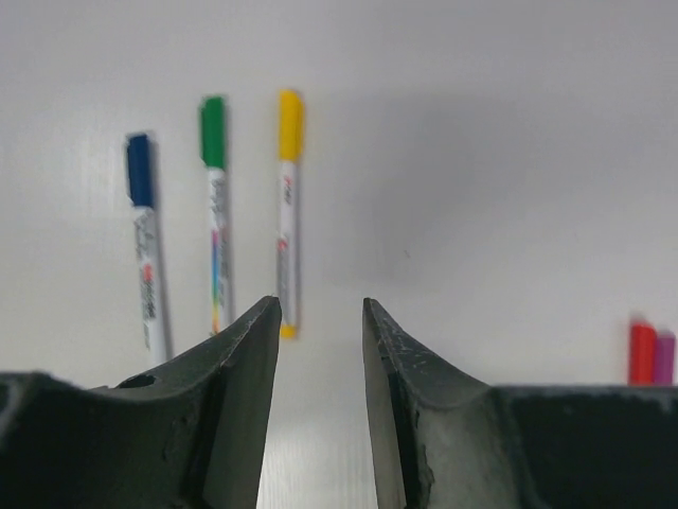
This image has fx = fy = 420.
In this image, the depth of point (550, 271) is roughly 25cm.
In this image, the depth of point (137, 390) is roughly 7cm.
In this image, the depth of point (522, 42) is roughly 26cm.
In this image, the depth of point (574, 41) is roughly 26cm.
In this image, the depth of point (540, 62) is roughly 26cm.
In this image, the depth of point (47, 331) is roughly 23cm.
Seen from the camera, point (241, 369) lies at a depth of 9cm.
